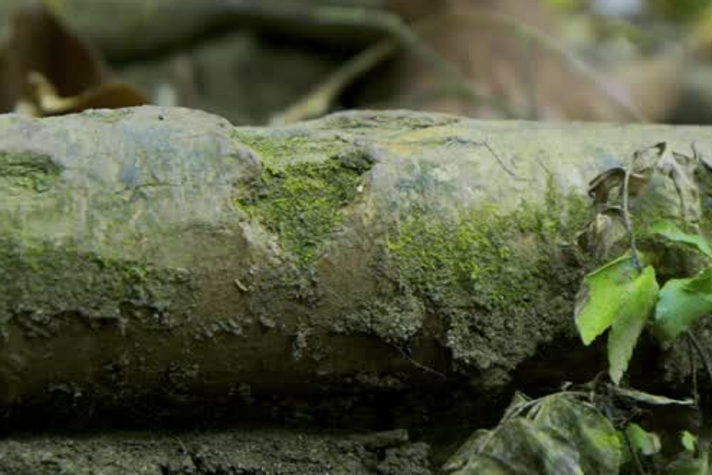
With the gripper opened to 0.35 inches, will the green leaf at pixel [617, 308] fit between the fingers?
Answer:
no
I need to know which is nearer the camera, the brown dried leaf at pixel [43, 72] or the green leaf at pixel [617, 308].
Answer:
Between the brown dried leaf at pixel [43, 72] and the green leaf at pixel [617, 308], the one closer to the camera is the green leaf.
